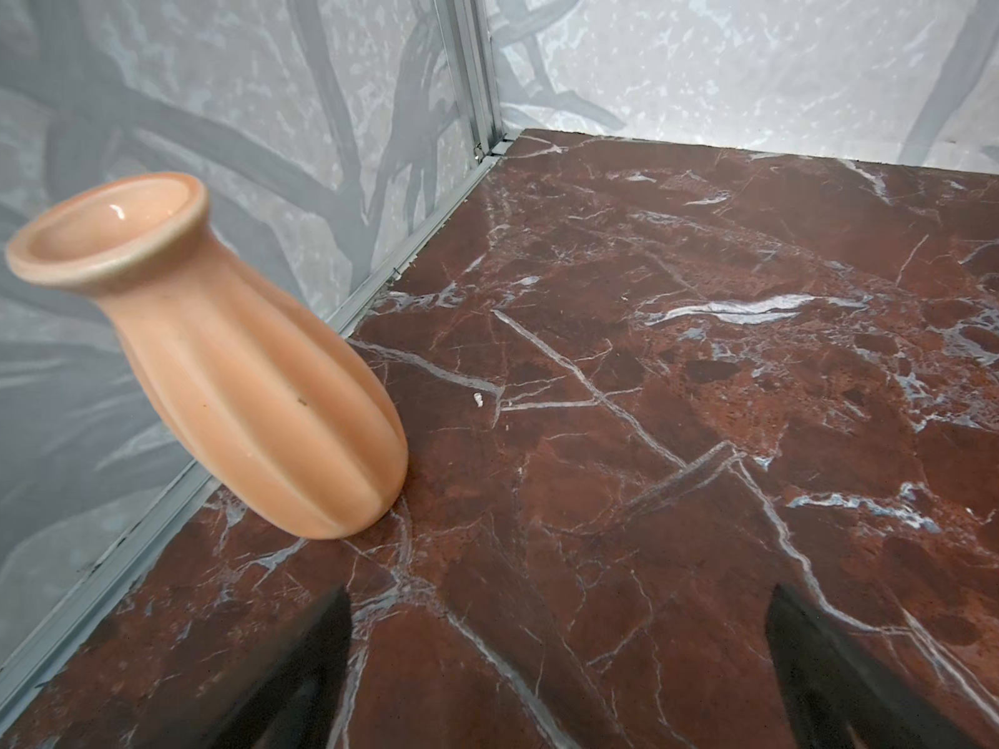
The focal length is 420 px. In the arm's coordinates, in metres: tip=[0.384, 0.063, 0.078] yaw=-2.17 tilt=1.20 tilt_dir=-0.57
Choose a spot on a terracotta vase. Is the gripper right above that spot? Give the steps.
Terracotta vase: at (262, 391)
Spot straight below the gripper: (569, 671)
Offset right in the image ≈ -0.080 m
Offset up in the image ≈ 0.051 m
Image right, in the arm's axes = (cos(yaw), sin(yaw)) = (cos(-2.17), sin(-2.17)) = (-0.564, -0.826)
Image up, in the arm's axes = (-sin(yaw), cos(yaw)) = (0.826, -0.564)
Move = offset right * image right + offset up * image up = -0.080 * (-0.564, -0.826) + 0.051 * (0.826, -0.564) = (0.087, 0.037) m
Target = tip + move = (0.384, 0.063) + (0.087, 0.037) = (0.471, 0.100) m
Length of the move = sqrt(0.087^2 + 0.037^2) = 0.095 m
Lined up (within 0.02 m)? 0.095 >= 0.02, so no
